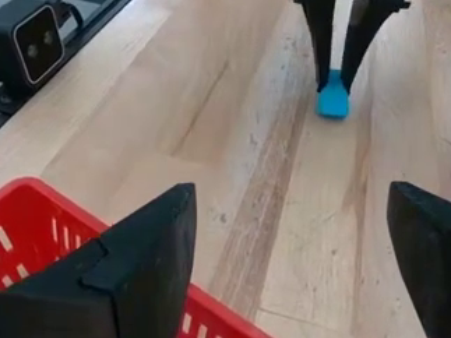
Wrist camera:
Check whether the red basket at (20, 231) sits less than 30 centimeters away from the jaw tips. yes
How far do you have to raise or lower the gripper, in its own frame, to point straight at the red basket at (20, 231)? down 5.2 centimeters
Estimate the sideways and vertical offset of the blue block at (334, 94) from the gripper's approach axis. right 5.1 centimeters, down 3.9 centimeters
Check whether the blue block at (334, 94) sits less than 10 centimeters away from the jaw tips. no
